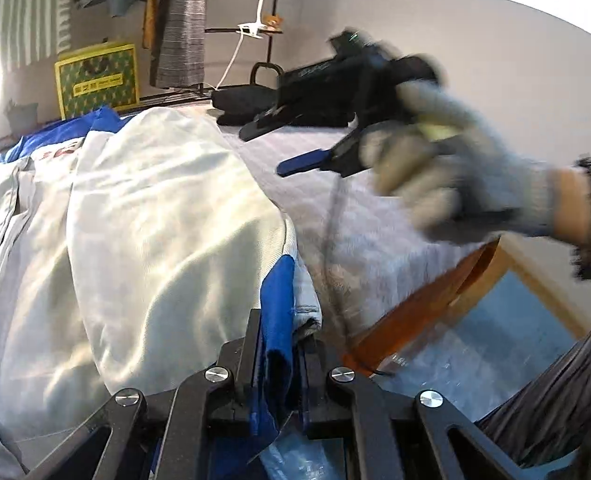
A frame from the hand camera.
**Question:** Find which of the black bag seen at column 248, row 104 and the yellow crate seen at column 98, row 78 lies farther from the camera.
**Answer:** The yellow crate

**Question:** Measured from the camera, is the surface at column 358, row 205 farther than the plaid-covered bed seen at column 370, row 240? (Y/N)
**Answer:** Y

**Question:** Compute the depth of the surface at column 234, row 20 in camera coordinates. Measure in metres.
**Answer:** 1.228 metres

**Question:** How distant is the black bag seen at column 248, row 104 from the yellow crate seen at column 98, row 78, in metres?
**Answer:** 0.775 metres

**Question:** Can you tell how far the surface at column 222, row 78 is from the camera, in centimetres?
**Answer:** 140.4 centimetres

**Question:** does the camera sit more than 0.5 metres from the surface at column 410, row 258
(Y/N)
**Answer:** N

